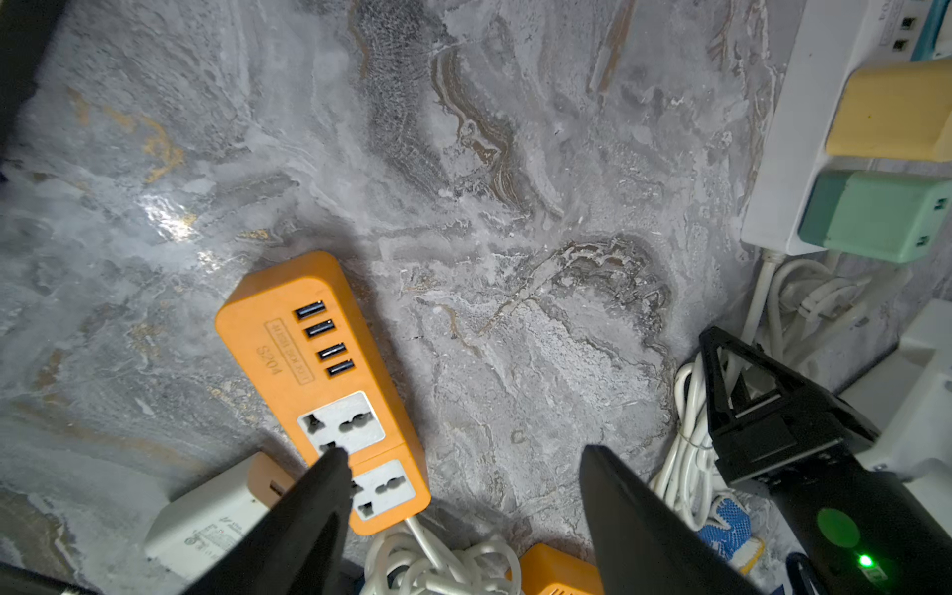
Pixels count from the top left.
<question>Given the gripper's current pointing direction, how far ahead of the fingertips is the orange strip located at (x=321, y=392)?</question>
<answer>Close to 6 centimeters.</answer>
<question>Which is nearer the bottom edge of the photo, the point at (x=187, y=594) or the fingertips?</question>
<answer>The point at (x=187, y=594) is nearer the bottom of the photo than the fingertips.</answer>
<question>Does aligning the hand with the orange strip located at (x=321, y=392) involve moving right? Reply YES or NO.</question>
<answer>NO.</answer>
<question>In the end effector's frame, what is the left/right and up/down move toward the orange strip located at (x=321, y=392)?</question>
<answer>You'd move 7 centimeters to the left and 3 centimeters down.</answer>
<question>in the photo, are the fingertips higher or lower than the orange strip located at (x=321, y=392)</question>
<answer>In the photo, the fingertips appear lower than the orange strip located at (x=321, y=392).</answer>
